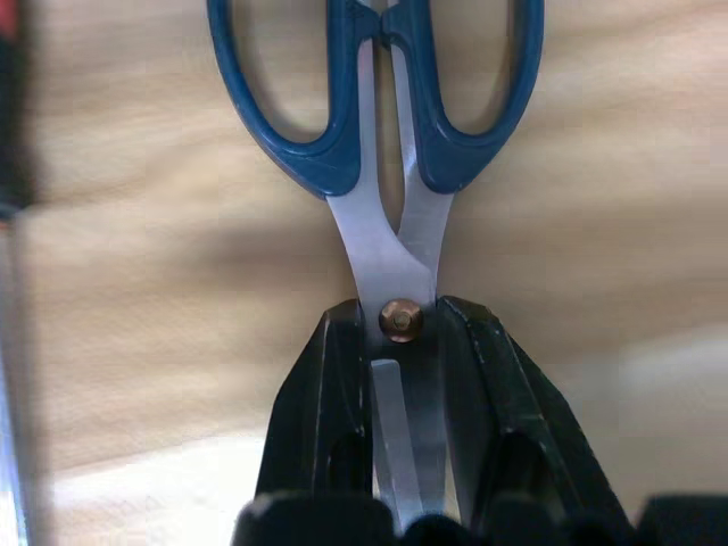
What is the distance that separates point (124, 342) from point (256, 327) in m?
0.03

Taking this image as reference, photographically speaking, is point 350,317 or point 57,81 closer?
point 350,317

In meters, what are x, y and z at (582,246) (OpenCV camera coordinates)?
(0.056, -0.007, 0.113)

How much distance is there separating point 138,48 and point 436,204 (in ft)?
0.27

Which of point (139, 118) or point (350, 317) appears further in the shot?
point (139, 118)

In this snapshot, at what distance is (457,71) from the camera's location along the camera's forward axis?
115 millimetres

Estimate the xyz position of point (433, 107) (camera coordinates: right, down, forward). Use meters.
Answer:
(0.016, -0.037, 0.100)

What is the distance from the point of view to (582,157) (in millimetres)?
114

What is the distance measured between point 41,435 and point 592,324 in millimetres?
139

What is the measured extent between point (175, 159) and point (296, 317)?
1.94 inches

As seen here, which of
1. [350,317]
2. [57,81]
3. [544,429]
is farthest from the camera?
[57,81]

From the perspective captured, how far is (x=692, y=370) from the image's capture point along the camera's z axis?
0.11 m

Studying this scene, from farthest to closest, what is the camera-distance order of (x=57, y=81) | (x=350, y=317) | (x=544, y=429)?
(x=57, y=81), (x=350, y=317), (x=544, y=429)

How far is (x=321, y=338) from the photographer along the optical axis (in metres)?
0.08

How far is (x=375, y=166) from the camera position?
3.96 inches

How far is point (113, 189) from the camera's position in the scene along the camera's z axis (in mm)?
110

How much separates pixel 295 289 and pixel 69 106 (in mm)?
71

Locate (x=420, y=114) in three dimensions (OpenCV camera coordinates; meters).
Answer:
(0.013, -0.036, 0.100)

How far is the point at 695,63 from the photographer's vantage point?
11.7cm

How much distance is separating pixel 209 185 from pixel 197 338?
0.124 ft

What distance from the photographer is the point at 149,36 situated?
0.360 ft

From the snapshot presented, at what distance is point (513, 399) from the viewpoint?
2.65 inches
